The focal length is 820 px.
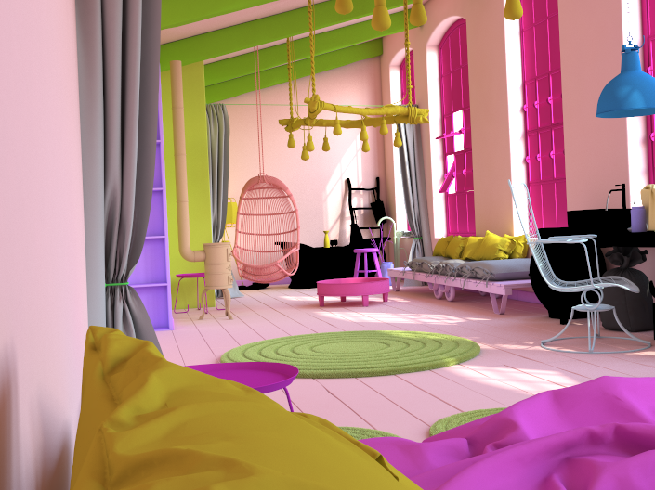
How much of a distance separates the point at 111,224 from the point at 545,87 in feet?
21.9

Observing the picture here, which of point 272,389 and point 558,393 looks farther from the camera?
point 272,389

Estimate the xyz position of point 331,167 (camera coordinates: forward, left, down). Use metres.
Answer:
(14.05, -0.06, -1.33)

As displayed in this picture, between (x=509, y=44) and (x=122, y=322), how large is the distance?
285 inches

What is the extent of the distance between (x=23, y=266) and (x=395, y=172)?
12.5 meters

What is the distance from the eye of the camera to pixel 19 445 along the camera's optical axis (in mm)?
1355

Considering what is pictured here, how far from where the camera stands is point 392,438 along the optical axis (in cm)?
214

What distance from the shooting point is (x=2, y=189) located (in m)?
1.30

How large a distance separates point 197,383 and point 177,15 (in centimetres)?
675

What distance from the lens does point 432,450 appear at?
2047 millimetres

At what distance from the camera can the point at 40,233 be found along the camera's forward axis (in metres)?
1.80

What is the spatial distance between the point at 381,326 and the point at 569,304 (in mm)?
1719

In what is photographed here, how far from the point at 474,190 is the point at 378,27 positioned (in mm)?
6699

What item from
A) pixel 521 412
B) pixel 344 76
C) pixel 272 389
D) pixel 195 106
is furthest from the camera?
pixel 344 76

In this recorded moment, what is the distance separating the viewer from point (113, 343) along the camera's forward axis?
1.18 metres

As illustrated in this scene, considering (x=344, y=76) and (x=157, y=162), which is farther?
(x=344, y=76)

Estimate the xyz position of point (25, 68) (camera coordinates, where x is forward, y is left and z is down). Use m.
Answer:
(1.68, 0.62, -0.36)

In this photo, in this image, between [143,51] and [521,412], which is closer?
[521,412]

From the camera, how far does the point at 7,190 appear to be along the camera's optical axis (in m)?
1.36

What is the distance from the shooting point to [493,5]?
976cm

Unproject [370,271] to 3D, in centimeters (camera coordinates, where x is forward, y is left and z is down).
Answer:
(1206, -62, 39)

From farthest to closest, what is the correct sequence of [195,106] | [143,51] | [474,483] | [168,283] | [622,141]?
[195,106] > [168,283] > [622,141] > [143,51] > [474,483]

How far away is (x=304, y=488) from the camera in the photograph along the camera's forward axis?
2.31 feet
